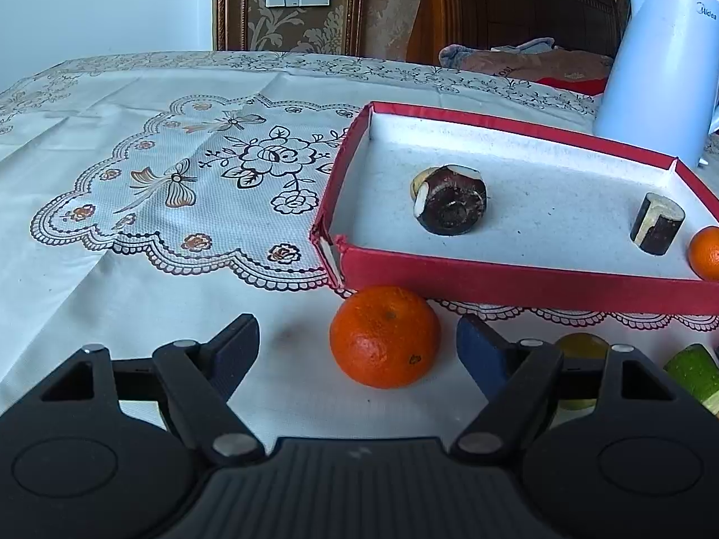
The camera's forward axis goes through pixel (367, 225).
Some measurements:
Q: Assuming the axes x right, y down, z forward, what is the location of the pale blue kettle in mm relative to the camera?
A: (334, -133, 362)
